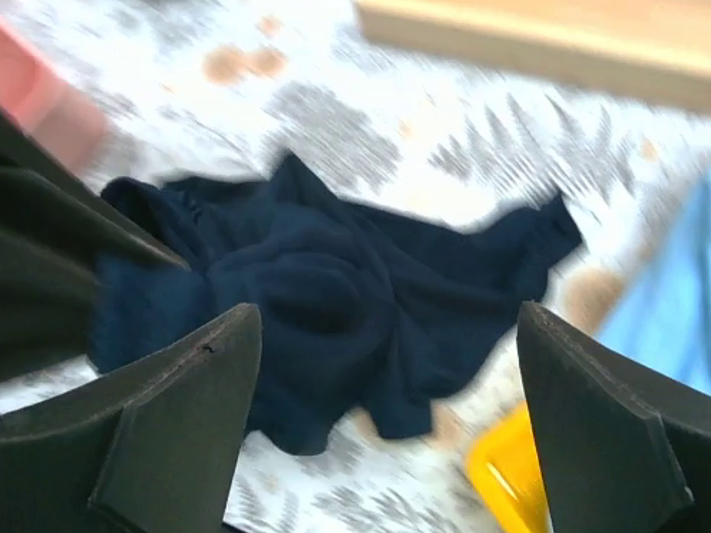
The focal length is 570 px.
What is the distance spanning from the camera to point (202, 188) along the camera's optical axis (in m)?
0.452

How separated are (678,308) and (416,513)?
0.216 m

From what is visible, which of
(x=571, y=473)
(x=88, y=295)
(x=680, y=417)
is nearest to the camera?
(x=680, y=417)

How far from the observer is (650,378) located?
0.092m

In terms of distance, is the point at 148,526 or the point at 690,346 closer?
the point at 148,526

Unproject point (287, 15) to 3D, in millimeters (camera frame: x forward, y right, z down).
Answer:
(492, -60, -222)

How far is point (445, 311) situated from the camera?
386mm

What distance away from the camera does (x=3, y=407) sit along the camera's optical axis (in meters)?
0.468

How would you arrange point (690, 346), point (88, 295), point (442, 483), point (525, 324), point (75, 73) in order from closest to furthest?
1. point (525, 324)
2. point (88, 295)
3. point (690, 346)
4. point (442, 483)
5. point (75, 73)

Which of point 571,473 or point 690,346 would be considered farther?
point 690,346

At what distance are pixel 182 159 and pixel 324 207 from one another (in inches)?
6.01

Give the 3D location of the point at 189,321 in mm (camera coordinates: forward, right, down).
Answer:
(197, -56, 19)

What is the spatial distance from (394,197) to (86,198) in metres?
0.286

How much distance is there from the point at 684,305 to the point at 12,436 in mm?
325

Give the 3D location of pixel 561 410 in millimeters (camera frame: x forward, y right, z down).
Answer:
(110, 41, 29)

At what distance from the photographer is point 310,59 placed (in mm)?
478

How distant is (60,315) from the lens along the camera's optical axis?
0.168 m

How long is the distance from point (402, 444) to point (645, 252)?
0.721 ft

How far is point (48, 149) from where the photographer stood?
46.0 centimetres

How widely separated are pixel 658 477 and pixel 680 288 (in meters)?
0.275

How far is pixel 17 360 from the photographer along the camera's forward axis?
17.5 centimetres

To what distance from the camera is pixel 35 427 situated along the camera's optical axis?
0.072 metres

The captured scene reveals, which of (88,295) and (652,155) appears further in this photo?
(652,155)
